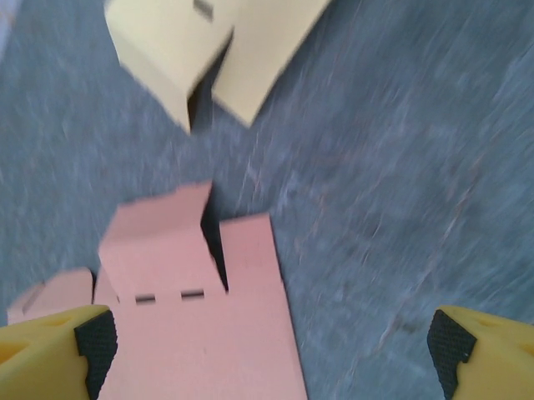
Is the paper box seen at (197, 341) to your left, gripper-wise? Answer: Yes
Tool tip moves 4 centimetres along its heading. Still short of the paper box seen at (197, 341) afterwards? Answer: Yes
